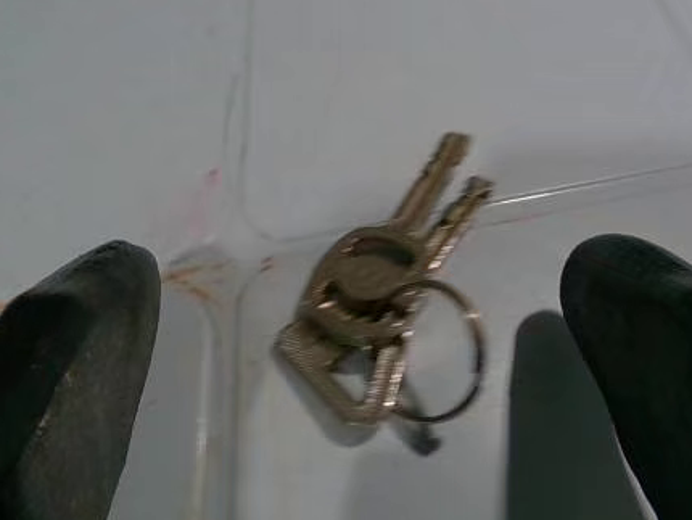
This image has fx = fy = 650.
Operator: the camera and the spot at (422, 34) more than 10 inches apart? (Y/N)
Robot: N
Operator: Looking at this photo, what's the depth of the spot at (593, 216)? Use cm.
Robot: 12.6 centimetres
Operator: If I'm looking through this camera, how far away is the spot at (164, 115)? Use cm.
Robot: 14.2 centimetres
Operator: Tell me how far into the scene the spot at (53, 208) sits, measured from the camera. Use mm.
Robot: 127 millimetres
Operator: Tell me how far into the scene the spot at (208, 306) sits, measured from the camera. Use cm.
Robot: 11.4 centimetres
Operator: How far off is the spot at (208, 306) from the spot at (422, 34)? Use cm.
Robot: 8.9 centimetres
